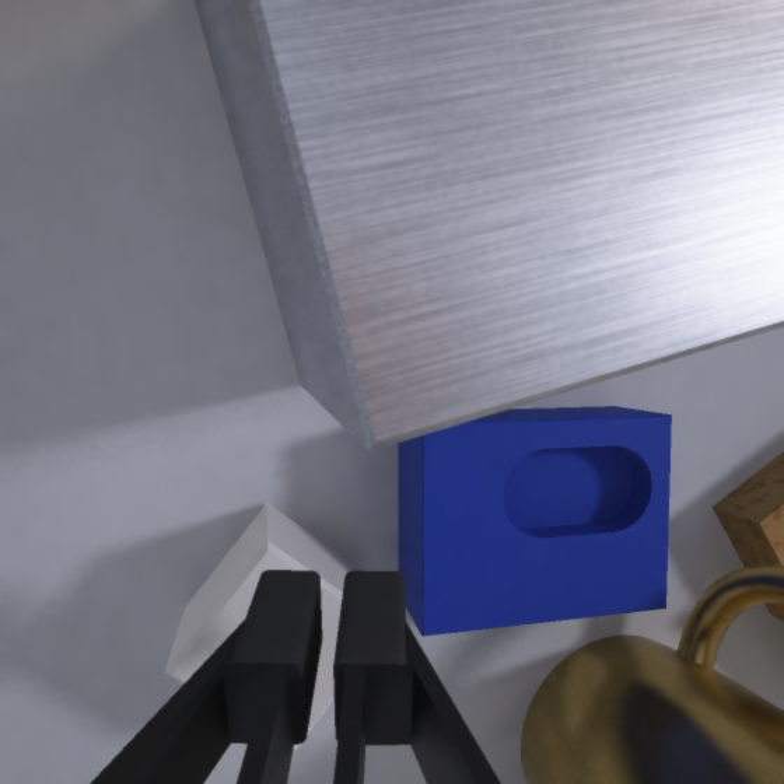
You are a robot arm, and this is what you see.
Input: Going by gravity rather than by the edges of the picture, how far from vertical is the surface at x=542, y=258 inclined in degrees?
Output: 90
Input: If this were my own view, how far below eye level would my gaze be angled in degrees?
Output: 77
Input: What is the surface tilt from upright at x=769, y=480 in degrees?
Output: 0
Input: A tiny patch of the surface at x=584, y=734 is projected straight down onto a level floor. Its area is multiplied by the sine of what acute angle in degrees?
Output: 5
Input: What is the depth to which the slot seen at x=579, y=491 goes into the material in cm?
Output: 0.8
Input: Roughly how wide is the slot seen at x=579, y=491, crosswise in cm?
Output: 2.3
